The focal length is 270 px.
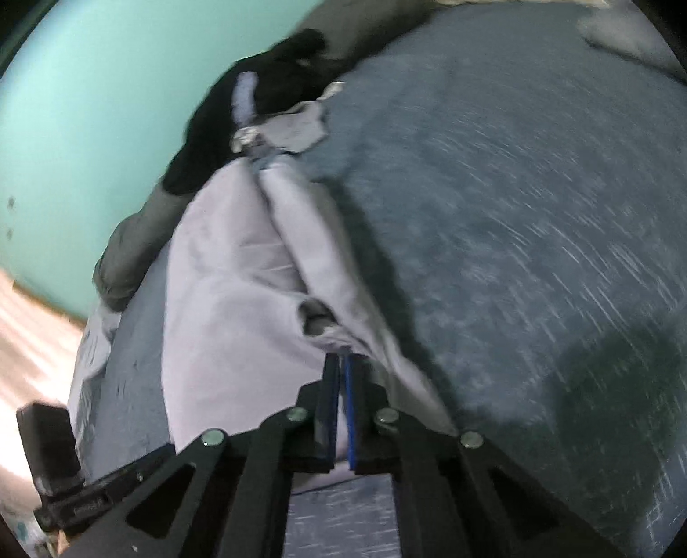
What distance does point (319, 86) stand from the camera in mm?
581

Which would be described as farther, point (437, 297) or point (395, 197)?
point (395, 197)

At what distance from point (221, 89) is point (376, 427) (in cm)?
90.4

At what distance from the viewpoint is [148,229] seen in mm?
828

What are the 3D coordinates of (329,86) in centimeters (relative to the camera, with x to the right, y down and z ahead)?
(-3.5, -48.4, 54.9)

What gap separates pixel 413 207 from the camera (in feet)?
0.675

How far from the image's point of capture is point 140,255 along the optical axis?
0.861m

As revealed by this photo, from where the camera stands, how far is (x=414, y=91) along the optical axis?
0.301m

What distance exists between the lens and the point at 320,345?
13.0 centimetres

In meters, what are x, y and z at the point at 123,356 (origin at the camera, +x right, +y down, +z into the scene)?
(-0.725, 0.246, 0.639)

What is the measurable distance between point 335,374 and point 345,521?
0.344ft

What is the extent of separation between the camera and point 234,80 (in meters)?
0.590

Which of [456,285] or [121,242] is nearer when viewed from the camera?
[456,285]

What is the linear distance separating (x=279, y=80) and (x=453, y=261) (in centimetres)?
68.7

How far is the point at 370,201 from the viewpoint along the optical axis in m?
0.240

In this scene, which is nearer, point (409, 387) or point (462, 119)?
point (409, 387)

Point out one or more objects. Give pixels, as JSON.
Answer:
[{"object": "teal wall", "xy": [81, 123]}, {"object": "lilac garment", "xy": [221, 299]}]

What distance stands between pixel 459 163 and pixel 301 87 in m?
0.583
